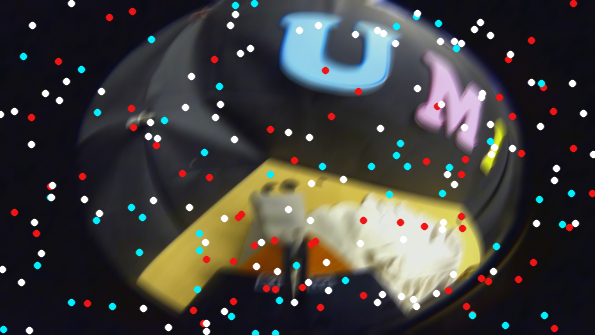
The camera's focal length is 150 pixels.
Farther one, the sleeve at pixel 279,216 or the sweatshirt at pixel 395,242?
the sweatshirt

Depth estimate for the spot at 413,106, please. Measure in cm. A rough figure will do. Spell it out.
twenty-nine centimetres

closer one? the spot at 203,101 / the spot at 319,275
the spot at 319,275

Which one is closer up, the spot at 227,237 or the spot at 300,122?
the spot at 227,237

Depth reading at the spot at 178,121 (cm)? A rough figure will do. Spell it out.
forty centimetres

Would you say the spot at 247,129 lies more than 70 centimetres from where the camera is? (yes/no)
no

